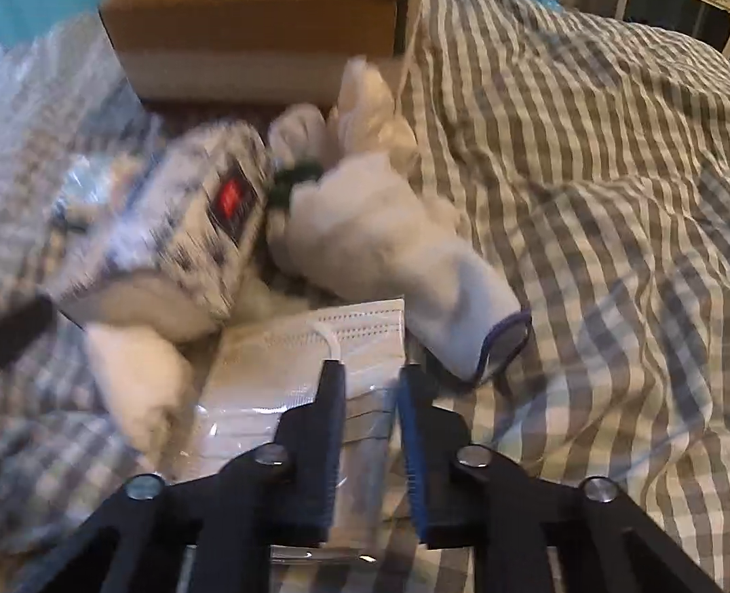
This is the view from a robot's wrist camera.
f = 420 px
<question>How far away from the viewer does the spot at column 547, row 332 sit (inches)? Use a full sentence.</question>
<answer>Relative to the camera, the spot at column 547, row 332 sits at a depth of 7.6 inches.</answer>
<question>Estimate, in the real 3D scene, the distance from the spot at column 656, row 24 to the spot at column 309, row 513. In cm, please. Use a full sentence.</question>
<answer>The vector from the spot at column 656, row 24 to the spot at column 309, row 513 has a length of 239.2 centimetres.</answer>
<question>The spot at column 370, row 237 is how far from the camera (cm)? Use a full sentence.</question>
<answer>The spot at column 370, row 237 sits 18.1 centimetres from the camera.</answer>
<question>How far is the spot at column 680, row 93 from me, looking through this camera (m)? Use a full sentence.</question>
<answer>In this image, the depth of the spot at column 680, row 93 is roughly 0.254 metres.</answer>
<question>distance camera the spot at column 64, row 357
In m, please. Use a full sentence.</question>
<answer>The spot at column 64, row 357 appears at a camera distance of 0.181 metres.</answer>
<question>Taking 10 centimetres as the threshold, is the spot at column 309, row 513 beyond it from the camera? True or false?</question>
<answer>False.</answer>
